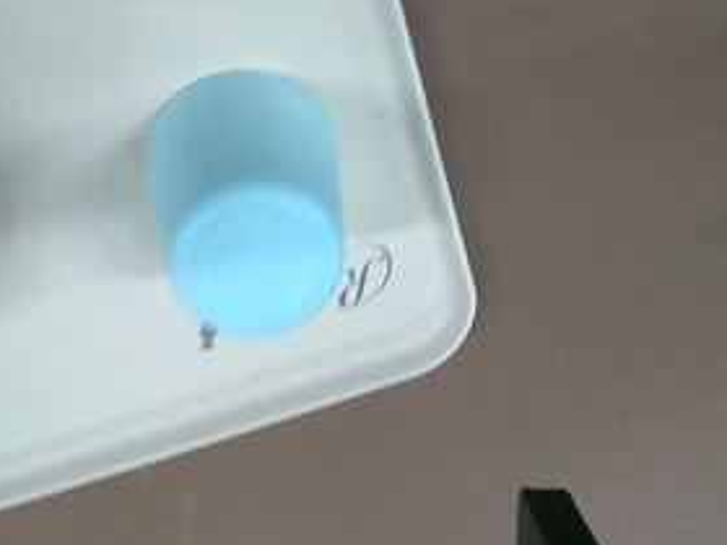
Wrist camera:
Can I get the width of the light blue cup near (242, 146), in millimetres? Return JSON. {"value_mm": 59}
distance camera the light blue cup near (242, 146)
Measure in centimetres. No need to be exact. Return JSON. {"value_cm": 33}
